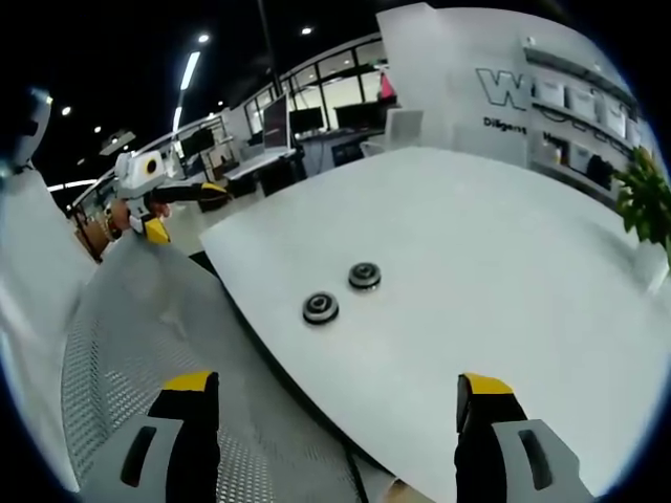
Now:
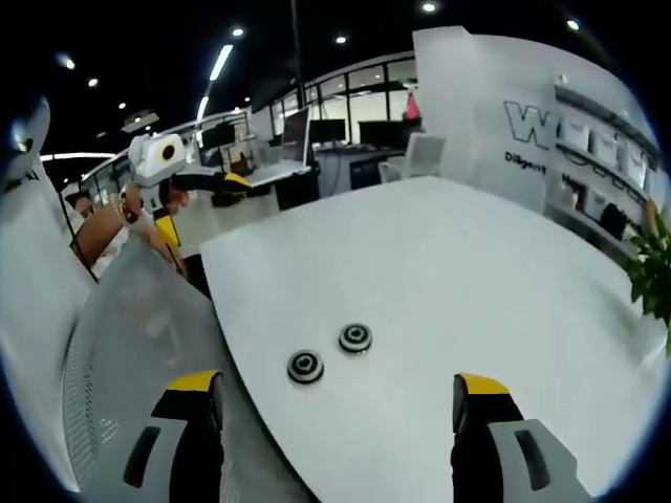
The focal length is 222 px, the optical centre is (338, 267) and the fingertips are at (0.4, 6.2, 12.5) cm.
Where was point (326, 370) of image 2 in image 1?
[340, 308]
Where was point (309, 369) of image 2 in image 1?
[324, 308]
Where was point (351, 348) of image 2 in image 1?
[361, 284]
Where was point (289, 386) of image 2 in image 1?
[305, 328]
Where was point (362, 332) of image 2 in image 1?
[370, 269]
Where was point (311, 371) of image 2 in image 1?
[326, 309]
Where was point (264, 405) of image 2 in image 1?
[282, 352]
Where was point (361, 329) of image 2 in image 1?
[369, 266]
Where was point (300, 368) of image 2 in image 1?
[315, 307]
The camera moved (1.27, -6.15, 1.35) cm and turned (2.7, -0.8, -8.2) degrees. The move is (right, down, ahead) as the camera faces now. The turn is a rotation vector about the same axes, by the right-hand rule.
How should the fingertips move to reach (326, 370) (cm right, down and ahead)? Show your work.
Match in image 1: (340, 308)
Lens distortion: too large to triangulate
Estimated depth ≈ 25.1 cm
Right of the camera ≈ -1.5 cm
Down from the camera ≈ 12.6 cm
From the fingertips = (right, down, depth) − fingertips = (-1.5, 12.6, 25.1) − (0.4, 6.2, 12.5) = (-1.9, 6.4, 12.6) cm
Between the fingers? no
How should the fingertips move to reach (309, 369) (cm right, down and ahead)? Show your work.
Match in image 1: (324, 308)
Lens distortion: too large to triangulate
Estimated depth ≈ 23.3 cm
Right of the camera ≈ -3.2 cm
Down from the camera ≈ 11.6 cm
From the fingertips = (right, down, depth) − fingertips = (-3.2, 11.6, 23.3) − (0.4, 6.2, 12.5) = (-3.6, 5.4, 10.8) cm
Between the fingers? no
